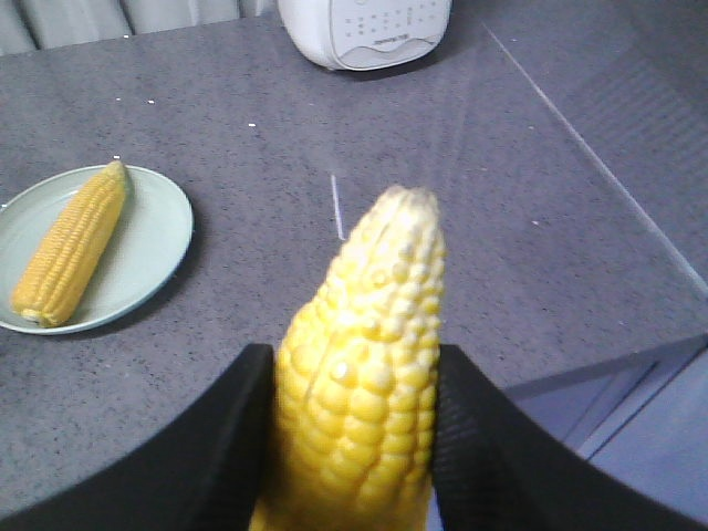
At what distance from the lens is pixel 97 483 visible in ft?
0.220

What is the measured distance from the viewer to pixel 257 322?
1.622ft

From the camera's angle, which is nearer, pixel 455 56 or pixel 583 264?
pixel 583 264

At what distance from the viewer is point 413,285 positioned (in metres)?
0.108

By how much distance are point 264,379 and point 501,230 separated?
0.492m

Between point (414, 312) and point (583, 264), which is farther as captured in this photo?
point (583, 264)

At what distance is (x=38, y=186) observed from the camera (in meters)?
0.575

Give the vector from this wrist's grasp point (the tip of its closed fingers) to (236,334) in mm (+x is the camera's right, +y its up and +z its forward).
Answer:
(-104, -47, 366)

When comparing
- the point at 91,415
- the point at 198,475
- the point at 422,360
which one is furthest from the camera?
the point at 91,415

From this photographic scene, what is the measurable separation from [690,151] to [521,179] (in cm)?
20.3

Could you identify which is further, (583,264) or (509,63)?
(509,63)

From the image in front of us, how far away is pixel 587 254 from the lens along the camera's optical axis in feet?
1.779

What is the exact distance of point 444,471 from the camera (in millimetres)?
104

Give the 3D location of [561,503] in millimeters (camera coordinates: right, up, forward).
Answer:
(24, -30, 65)

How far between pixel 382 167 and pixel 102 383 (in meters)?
0.356

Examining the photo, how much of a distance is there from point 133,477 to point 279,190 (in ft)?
1.781

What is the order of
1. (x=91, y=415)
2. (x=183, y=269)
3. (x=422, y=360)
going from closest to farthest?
(x=422, y=360) < (x=91, y=415) < (x=183, y=269)

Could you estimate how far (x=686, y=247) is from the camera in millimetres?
544

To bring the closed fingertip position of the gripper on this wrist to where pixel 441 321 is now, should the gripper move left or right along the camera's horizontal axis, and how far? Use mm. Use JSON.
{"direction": "right", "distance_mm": 79}

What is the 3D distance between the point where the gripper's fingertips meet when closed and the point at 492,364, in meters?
0.374

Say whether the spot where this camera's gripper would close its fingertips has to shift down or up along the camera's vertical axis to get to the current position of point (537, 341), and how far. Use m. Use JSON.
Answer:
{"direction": "down", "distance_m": 0.052}

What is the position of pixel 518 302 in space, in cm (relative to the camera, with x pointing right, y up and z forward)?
(15.1, -5.1, 50.7)

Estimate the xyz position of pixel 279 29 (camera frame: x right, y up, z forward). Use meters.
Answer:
(-0.108, 0.319, 0.805)

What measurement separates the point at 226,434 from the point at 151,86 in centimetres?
73.0

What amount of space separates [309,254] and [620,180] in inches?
13.80

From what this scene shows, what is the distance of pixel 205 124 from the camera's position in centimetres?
67.3

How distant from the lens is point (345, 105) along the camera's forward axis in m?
0.694
